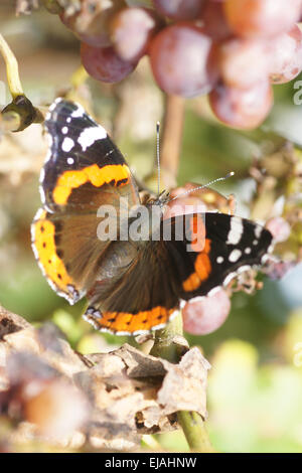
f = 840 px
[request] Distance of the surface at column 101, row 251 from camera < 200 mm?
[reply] No.
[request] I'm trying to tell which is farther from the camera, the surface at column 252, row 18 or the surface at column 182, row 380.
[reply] The surface at column 182, row 380.
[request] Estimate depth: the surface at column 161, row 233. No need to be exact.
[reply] 255 mm.
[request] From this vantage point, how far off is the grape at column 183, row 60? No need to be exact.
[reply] 181 mm.
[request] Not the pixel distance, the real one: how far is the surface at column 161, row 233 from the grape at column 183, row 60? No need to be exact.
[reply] 83 mm.
